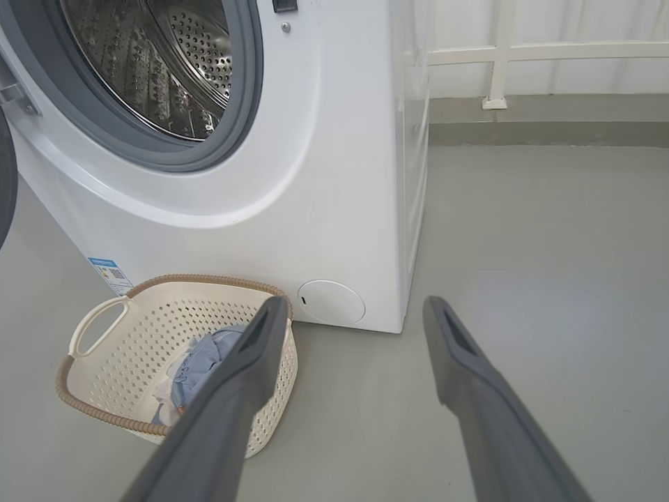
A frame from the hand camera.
Input: Tell me the distance from the viewpoint to the surface at 458,89. In mm, please. Answer in JSON.
Output: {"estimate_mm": 1047}
Input: Which is farther away in this picture, the surface at 354,340 or the surface at 243,19? Answer in JSON.
Output: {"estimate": "surface at 354,340"}
Input: For this image, determine the depth of the surface at 555,49. In mm, please. Answer in JSON.
Output: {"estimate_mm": 875}
Input: In this image, which is closer: the surface at 176,211 or the surface at 429,270? Answer in JSON.
Output: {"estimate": "surface at 176,211"}
Input: What's the range from the camera to the surface at 481,280 in mm? Answer in JSON.
Output: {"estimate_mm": 602}
Input: Not the pixel distance, the real one: how far is the surface at 354,340 from the surface at 429,270 in mm? Answer in JSON.
Output: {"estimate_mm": 201}
